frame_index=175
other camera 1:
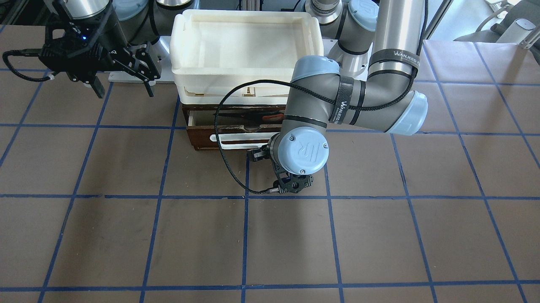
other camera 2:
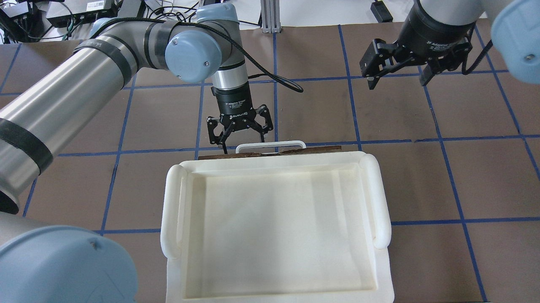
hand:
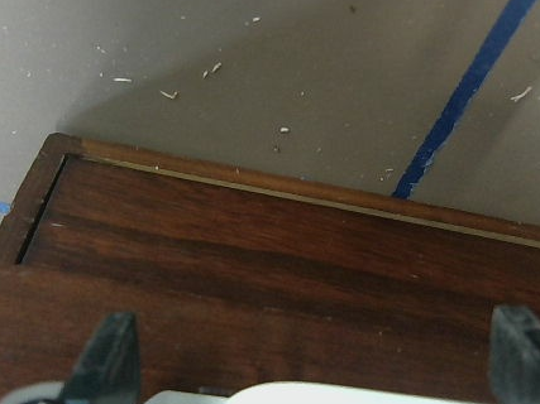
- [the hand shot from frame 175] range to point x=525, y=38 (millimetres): 238
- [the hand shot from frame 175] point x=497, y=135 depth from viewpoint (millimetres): 278
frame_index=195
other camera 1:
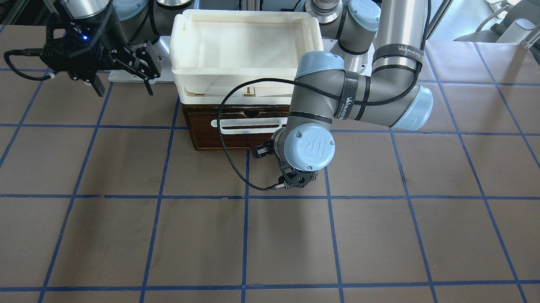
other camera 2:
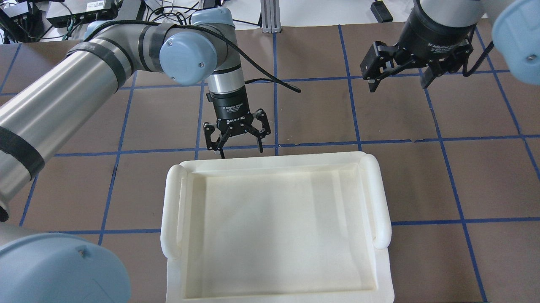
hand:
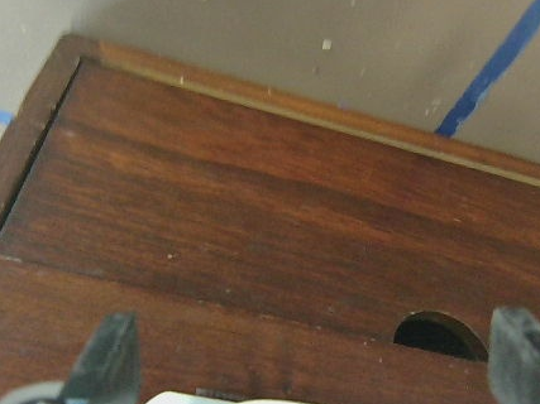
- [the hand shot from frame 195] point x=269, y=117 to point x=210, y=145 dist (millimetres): 33
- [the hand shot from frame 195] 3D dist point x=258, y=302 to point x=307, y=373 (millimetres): 30
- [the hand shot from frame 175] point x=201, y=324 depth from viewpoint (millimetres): 230
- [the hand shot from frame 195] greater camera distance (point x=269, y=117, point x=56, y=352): point x=269, y=117
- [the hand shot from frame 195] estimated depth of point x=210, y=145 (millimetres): 243
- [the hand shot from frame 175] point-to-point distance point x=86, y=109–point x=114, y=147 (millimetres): 23
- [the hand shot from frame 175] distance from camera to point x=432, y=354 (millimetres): 250
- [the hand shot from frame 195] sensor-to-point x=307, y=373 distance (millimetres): 195
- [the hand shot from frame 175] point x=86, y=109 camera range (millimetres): 284
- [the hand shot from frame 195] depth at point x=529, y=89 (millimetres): 256
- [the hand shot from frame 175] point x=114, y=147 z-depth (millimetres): 293
